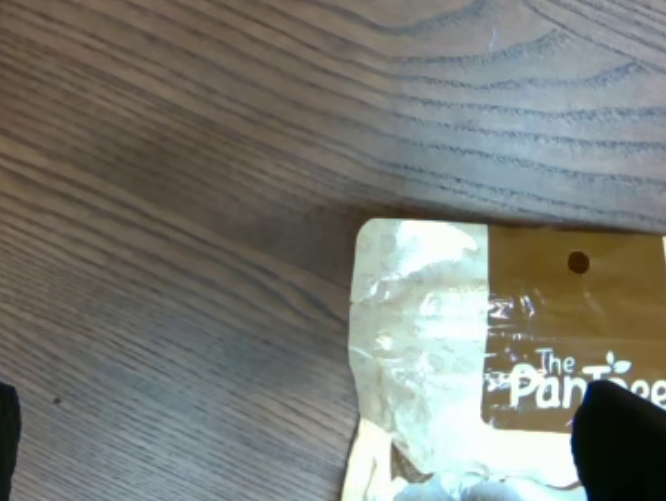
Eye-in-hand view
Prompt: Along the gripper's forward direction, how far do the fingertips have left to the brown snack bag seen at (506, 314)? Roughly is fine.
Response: 0.08 m

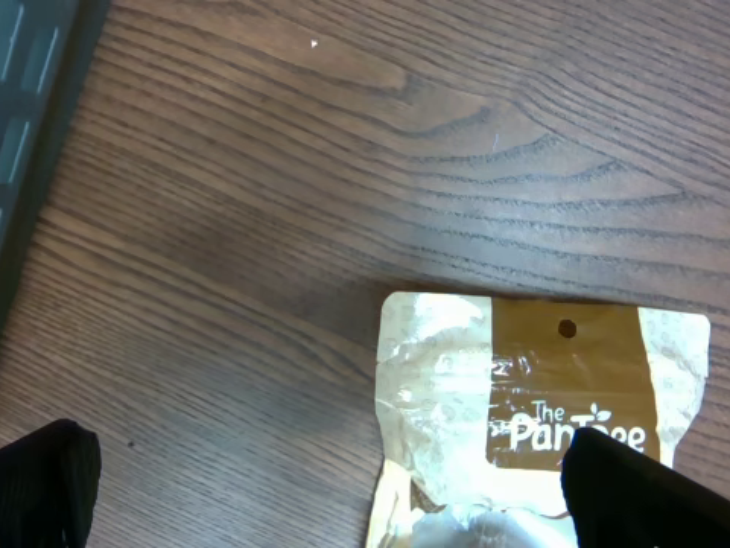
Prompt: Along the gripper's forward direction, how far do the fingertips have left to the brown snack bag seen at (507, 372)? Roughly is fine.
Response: 0.08 m

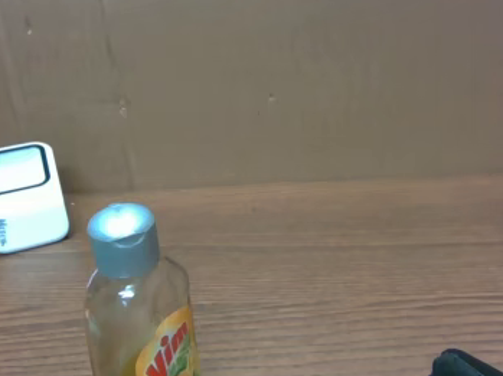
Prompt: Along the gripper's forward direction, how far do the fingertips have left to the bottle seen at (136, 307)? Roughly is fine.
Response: 0.11 m

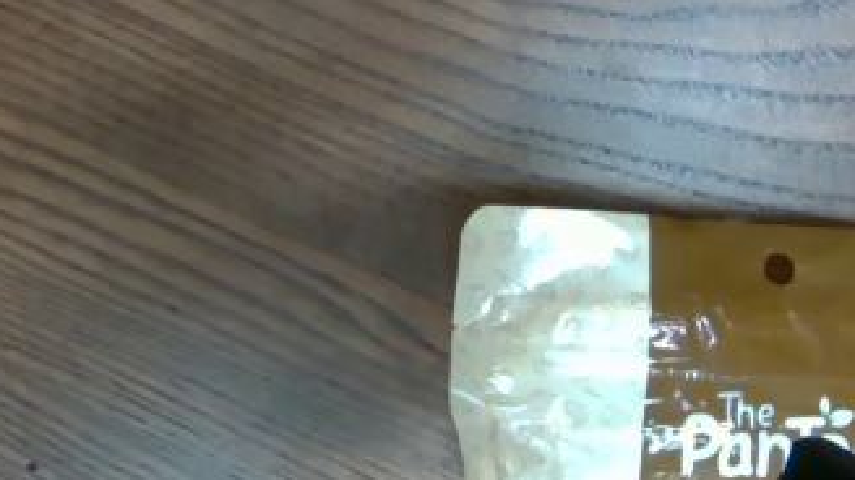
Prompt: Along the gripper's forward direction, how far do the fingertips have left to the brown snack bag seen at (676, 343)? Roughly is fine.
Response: 0.08 m

